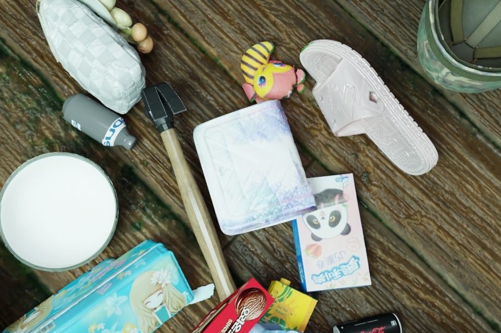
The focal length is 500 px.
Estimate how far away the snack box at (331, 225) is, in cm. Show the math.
Opposite edges: (320, 176), (336, 288)
Actual span parallel to the image plane: about 15.5 cm
Span in the image = sqrt((336 - 320)^2 + (288 - 176)^2) = 113 px
Depth = focal length * actual span / span in the image = 500 * 15.5 / 113 = 68.6 cm
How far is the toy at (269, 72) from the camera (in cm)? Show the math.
Opposite edges: (242, 72), (304, 73)
Actual span parallel to the image plane: about 8.9 cm
Span in the image = sqrt((304 - 242)^2 + (73 - 72)^2) = 62 px
Depth = focal length * actual span / span in the image = 500 * 8.9 / 62 = 71.8 cm
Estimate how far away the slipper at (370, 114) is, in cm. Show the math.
Opposite edges: (309, 42), (416, 175)
Actual span parallel to the image plane: about 23.2 cm
Span in the image = sqrt((416 - 309)^2 + (175 - 42)^2) = 171 px
Depth = focal length * actual span / span in the image = 500 * 23.2 / 171 = 67.8 cm
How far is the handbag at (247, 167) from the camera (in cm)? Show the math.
Opposite edges: (233, 111), (271, 226)
Actual span parallel to the image plane: about 16.2 cm
Span in the image = sqrt((271 - 233)^2 + (226 - 111)^2) = 121 px
Depth = focal length * actual span / span in the image = 500 * 16.2 / 121 = 66.9 cm
